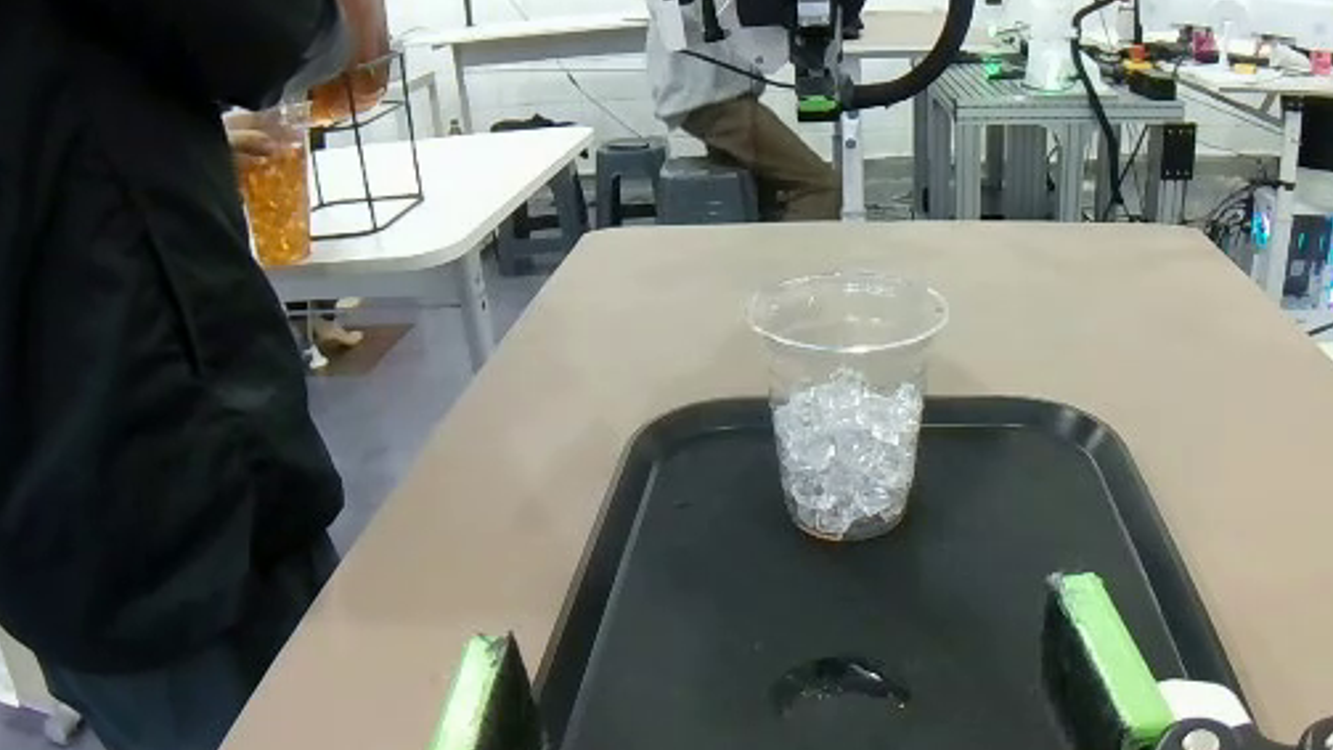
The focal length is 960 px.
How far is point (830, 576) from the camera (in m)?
0.42
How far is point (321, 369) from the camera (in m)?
2.78
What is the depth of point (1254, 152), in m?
2.62
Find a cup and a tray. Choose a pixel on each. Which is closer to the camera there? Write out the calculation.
Cup: pixel (820, 404), depth ≈ 40.5 cm
Tray: pixel (806, 743), depth ≈ 33.0 cm
Comparison: 33.0 < 40.5
Closer to the camera: tray
